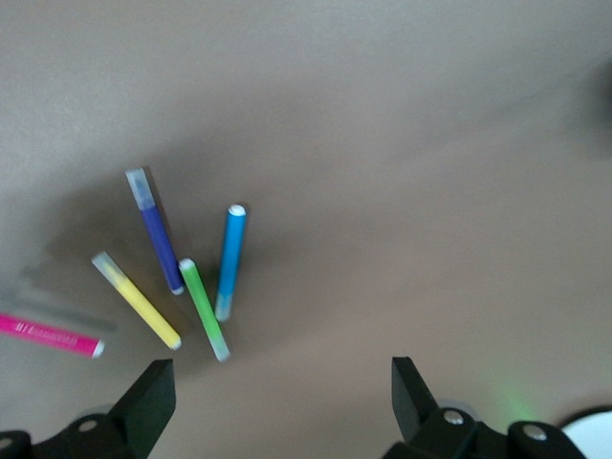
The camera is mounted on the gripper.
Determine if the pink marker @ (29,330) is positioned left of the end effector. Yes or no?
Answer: yes
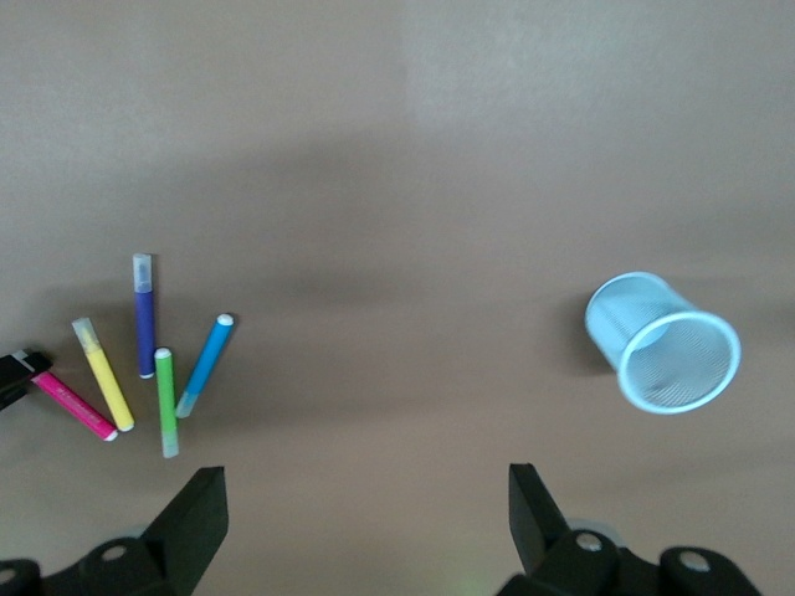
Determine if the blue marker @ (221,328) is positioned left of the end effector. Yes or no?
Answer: yes
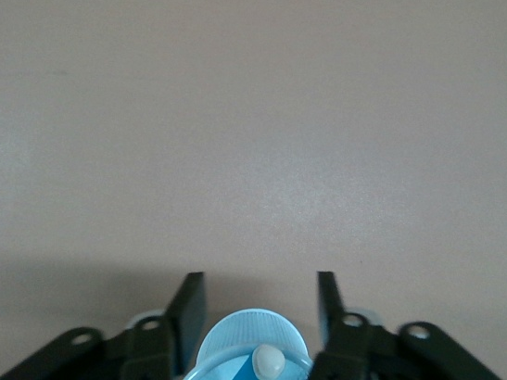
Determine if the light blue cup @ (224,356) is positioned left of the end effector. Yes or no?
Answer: yes
